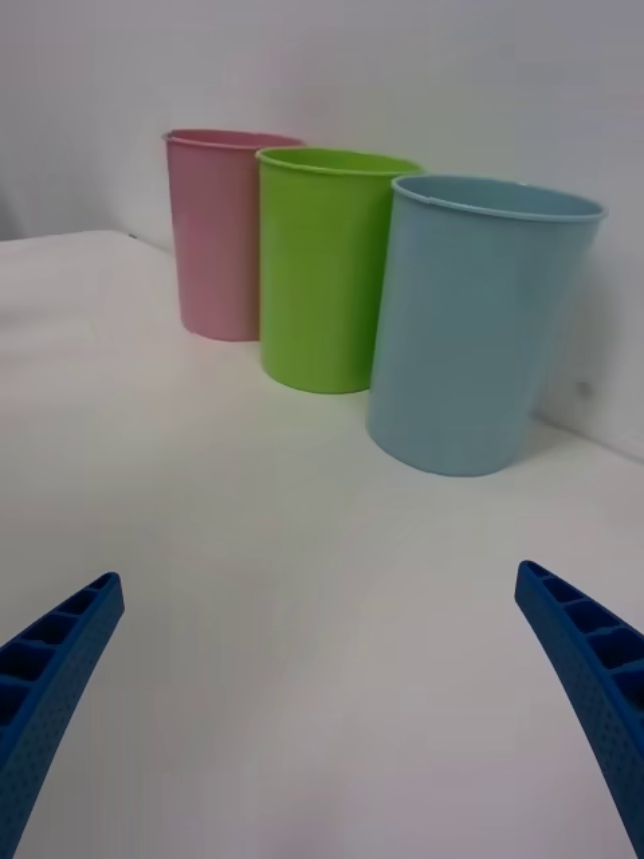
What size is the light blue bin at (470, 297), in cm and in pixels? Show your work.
Real size ≈ 26.4 cm
Edge pixels: (468, 474), (501, 182)
Size in pixels = sqrt((501 - 468)^2 + (474 - 182)^2) = 294 px
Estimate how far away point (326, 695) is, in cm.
29.0
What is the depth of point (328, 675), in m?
0.300
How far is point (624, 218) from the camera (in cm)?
44.7
